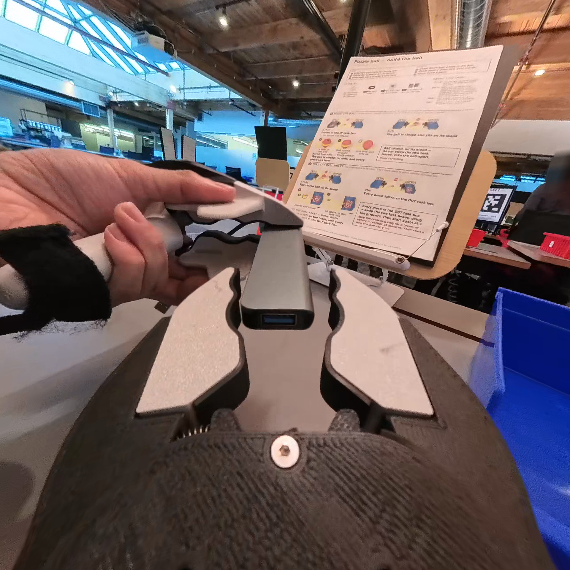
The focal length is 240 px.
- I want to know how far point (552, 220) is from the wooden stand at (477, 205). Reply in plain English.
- approx 2477 mm
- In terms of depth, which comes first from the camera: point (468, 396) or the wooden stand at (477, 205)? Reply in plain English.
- Point (468, 396), by the look of it.
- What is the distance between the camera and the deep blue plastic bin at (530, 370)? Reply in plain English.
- Approximately 316 mm.
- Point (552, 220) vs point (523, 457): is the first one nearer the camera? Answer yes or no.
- No
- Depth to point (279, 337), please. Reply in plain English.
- Maybe 310 mm.
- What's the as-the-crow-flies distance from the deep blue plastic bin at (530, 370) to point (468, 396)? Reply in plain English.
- Around 382 mm.
